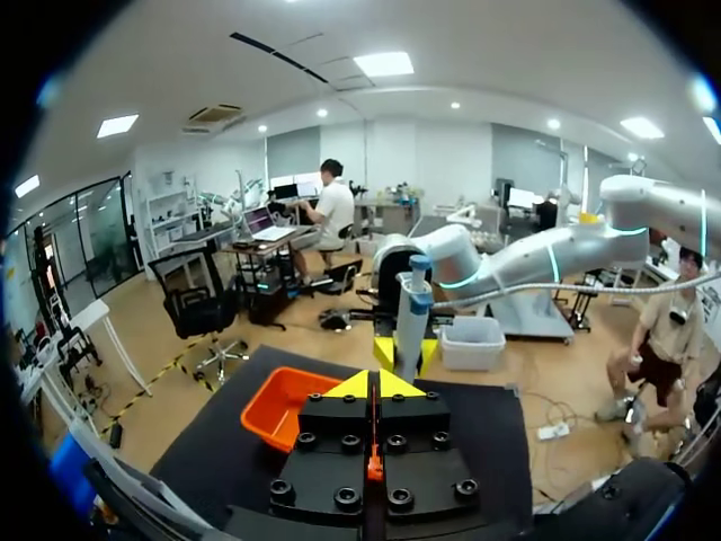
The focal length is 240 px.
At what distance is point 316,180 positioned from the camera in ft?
16.824

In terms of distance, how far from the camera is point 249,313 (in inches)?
83.78

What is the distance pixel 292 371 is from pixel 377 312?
0.813ft

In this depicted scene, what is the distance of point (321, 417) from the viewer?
0.076 m

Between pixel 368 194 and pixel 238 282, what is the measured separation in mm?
3870

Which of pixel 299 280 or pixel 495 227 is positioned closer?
pixel 299 280

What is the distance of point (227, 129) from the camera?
3.193 metres

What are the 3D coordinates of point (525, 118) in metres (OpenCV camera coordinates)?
(2.702, -2.868, 2.819)

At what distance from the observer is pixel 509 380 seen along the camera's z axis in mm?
1334

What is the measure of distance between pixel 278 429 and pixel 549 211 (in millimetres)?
3561

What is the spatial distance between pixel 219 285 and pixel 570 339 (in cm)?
276.6

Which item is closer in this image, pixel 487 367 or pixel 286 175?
pixel 487 367

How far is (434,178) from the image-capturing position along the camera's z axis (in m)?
4.431

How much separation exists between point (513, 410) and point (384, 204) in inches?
134.52

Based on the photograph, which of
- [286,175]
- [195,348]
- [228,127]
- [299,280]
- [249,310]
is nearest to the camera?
[195,348]

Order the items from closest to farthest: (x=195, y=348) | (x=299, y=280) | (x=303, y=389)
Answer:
(x=303, y=389) → (x=195, y=348) → (x=299, y=280)

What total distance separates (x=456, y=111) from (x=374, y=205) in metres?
2.424

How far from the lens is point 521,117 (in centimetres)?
283.8

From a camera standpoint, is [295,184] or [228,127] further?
[295,184]

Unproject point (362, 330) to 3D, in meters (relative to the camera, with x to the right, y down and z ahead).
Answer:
(-0.082, 0.414, 1.993)

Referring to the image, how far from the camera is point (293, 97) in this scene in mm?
2741

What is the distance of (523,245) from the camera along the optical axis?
0.390 metres

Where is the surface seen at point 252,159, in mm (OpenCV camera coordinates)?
(-3026, -3113, 4971)
